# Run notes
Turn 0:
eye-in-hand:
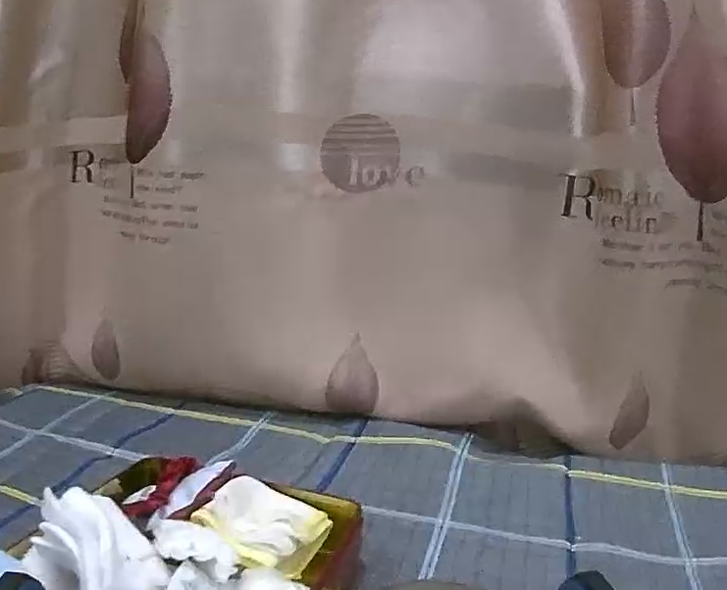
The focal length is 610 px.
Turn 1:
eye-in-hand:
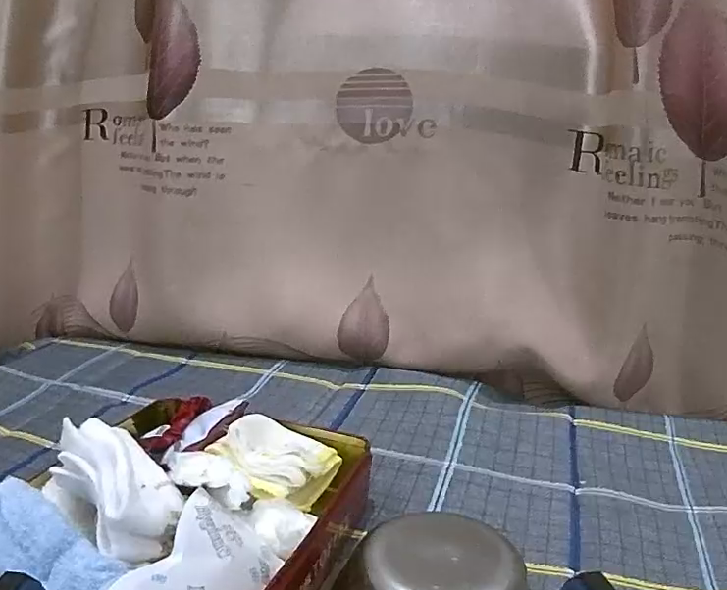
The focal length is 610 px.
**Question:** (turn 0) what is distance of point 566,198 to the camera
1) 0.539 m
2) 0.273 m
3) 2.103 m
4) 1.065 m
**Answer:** 1

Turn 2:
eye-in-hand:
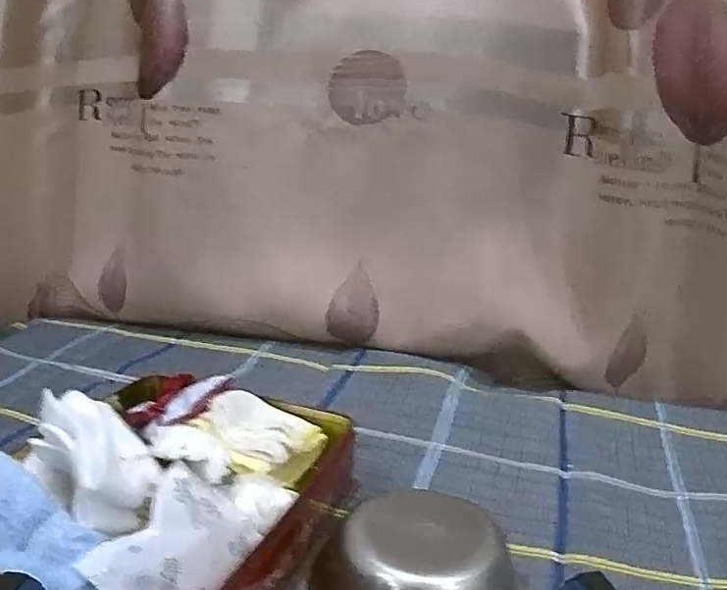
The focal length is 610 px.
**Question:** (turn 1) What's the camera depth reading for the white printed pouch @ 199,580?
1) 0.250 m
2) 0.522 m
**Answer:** 1

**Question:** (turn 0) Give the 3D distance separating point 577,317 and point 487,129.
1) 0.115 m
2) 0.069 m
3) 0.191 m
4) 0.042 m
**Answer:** 3

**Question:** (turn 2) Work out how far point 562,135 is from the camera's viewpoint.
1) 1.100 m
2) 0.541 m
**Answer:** 2

